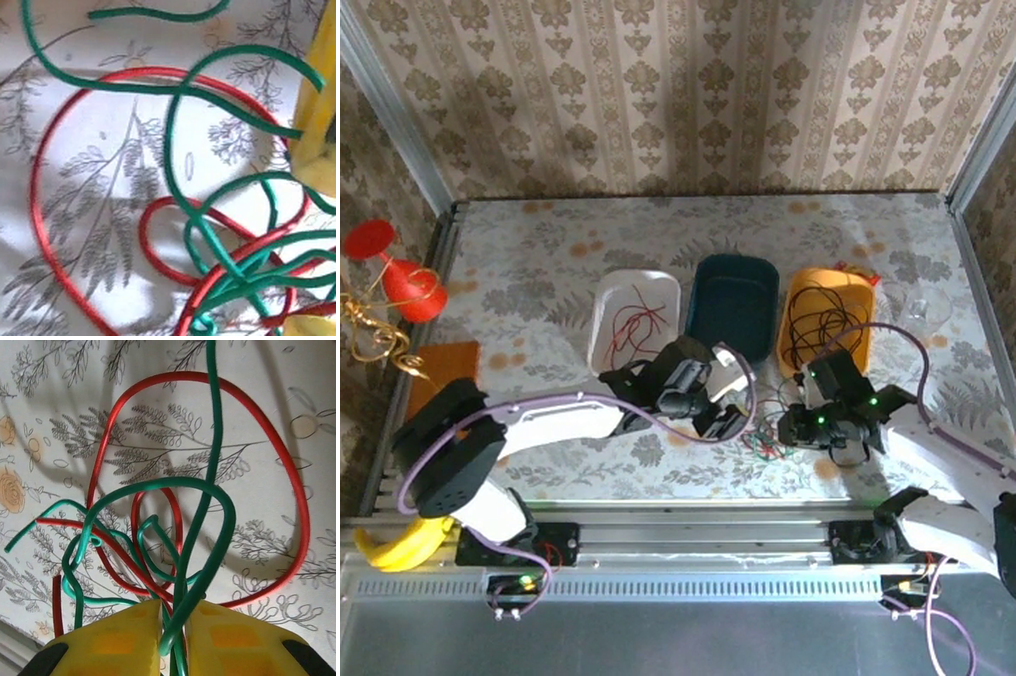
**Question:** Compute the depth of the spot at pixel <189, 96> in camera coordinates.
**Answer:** roughly 21.2 centimeters

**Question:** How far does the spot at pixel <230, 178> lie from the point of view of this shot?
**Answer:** roughly 20.5 centimeters

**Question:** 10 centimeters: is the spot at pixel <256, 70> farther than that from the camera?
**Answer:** yes

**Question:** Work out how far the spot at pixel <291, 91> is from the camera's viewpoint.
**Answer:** roughly 22.4 centimeters

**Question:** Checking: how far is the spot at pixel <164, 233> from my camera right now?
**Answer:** roughly 19.1 centimeters

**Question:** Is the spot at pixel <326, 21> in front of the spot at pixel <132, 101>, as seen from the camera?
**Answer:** yes

